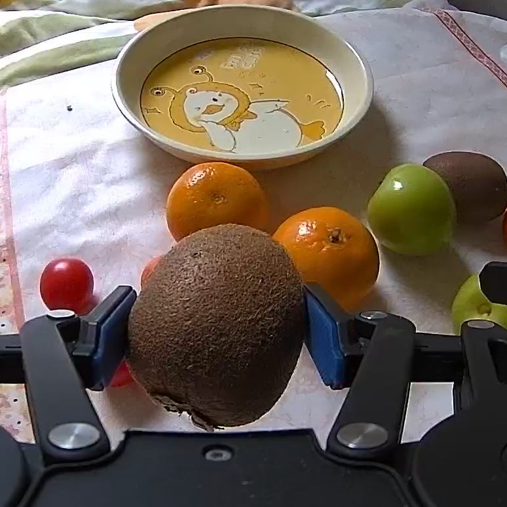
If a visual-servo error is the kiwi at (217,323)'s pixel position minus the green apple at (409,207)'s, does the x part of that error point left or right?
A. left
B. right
A
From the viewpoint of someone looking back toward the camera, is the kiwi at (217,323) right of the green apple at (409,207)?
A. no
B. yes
B
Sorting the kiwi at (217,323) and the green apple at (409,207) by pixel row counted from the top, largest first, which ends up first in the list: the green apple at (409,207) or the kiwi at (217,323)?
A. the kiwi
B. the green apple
A
